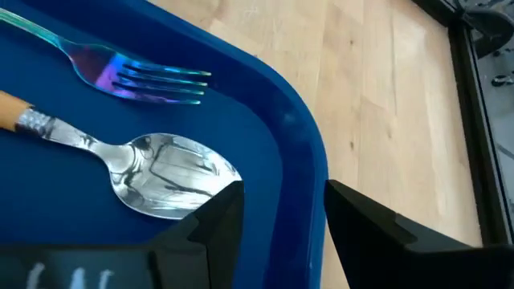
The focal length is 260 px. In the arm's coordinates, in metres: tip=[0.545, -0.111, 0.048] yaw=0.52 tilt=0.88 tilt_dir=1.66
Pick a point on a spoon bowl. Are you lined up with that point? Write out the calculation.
Spoon bowl: at (173, 174)
Spot straight below the gripper: (243, 206)
Gap right in the image: about -0.039 m
Gap up in the image: about 0.012 m
Image right, in the arm's axes = (cos(yaw), sin(yaw)) = (cos(0.52), sin(0.52)) = (0.868, 0.497)
Image up, in the arm's axes = (-sin(yaw), cos(yaw)) = (-0.497, 0.868)
Move = gap right * image right + gap up * image up = -0.039 * (0.868, 0.497) + 0.012 * (-0.497, 0.868) = (-0.040, -0.009) m
Goal = tip + move = (0.545, -0.111) + (-0.040, -0.009) = (0.505, -0.120) m
Length of the move = sqrt((-0.040)^2 + (-0.009)^2) = 0.041 m
Lined up (within 0.02 m)? 0.041 >= 0.02, so no
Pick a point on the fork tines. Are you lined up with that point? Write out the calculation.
Fork tines: at (169, 81)
Spot straight below the gripper: (243, 206)
Gap right in the image: about -0.049 m
Gap up in the image: about 0.061 m
Image right, in the arm's axes = (cos(yaw), sin(yaw)) = (cos(0.52), sin(0.52)) = (0.868, 0.497)
Image up, in the arm's axes = (-sin(yaw), cos(yaw)) = (-0.497, 0.868)
Move = gap right * image right + gap up * image up = -0.049 * (0.868, 0.497) + 0.061 * (-0.497, 0.868) = (-0.073, 0.029) m
Goal = tip + move = (0.545, -0.111) + (-0.073, 0.029) = (0.472, -0.082) m
Length of the move = sqrt((-0.073)^2 + 0.029^2) = 0.079 m
Lined up (within 0.02 m)? 0.079 >= 0.02, so no
